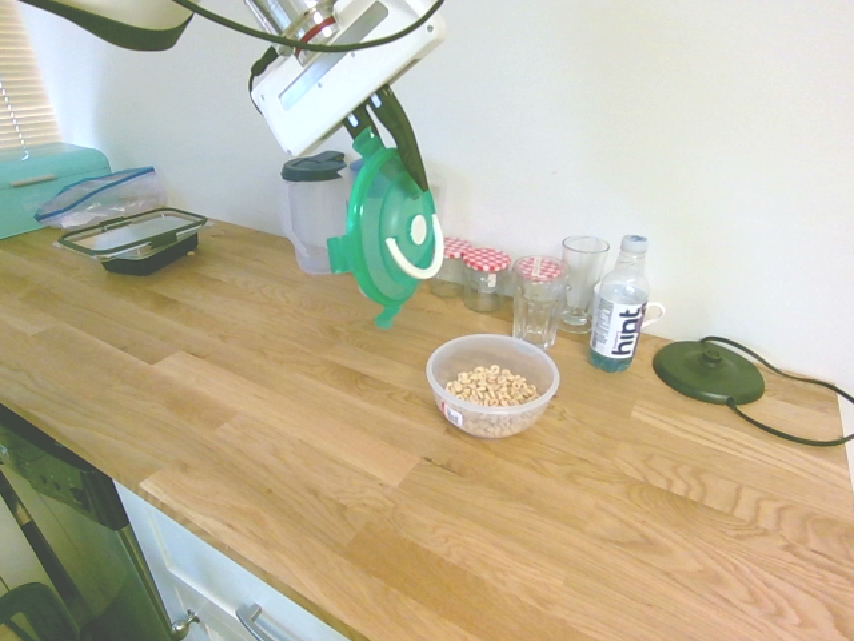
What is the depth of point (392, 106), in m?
0.488
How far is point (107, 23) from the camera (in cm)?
40.5
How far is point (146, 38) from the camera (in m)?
0.427
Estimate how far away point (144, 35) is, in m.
0.424
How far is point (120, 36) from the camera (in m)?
0.418
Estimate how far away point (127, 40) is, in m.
0.422
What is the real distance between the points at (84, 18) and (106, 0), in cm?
2.2
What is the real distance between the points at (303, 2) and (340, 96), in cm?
8.0
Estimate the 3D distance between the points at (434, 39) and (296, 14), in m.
0.119
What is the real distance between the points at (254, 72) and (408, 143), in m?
0.173
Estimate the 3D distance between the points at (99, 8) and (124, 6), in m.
0.018
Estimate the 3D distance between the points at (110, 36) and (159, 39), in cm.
3.6
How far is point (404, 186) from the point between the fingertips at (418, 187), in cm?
1.5
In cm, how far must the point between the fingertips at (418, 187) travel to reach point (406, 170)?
2.4
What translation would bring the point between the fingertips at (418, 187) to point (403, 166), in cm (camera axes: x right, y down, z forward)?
-1.4, -1.6, -1.7
